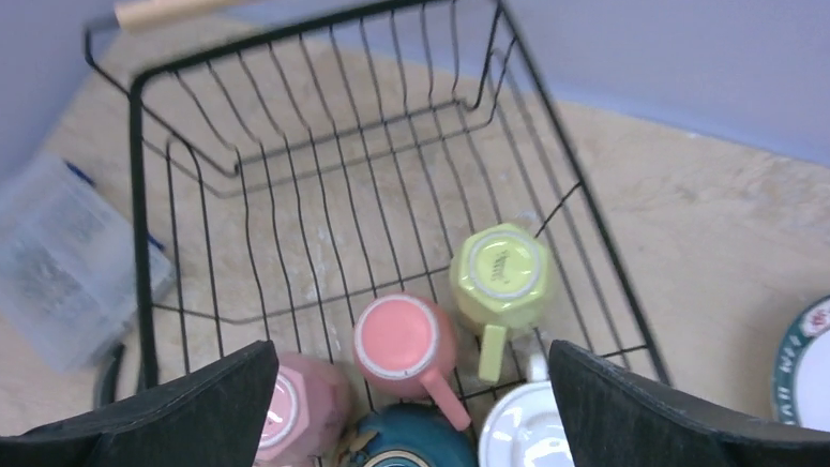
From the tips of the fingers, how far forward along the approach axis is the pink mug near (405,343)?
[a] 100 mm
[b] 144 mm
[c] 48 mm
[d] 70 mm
a
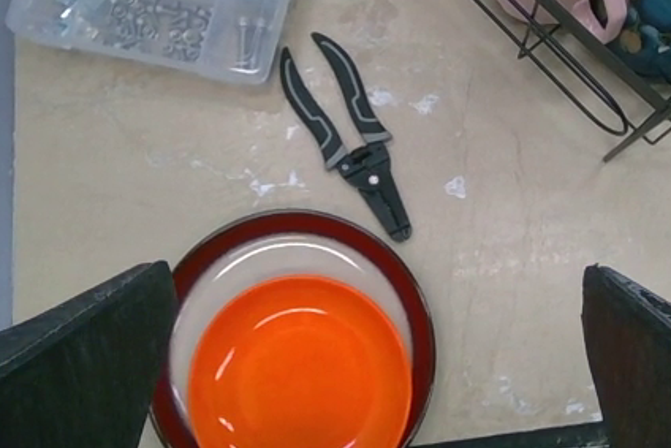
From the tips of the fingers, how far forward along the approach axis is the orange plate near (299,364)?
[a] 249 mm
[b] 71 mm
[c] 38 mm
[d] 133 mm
d
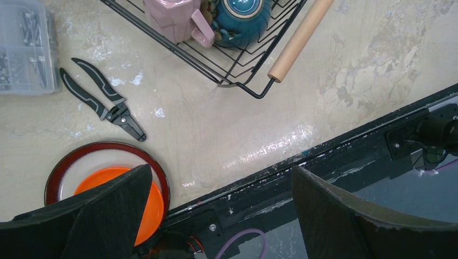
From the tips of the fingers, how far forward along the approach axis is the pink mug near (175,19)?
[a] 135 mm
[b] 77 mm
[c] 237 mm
c
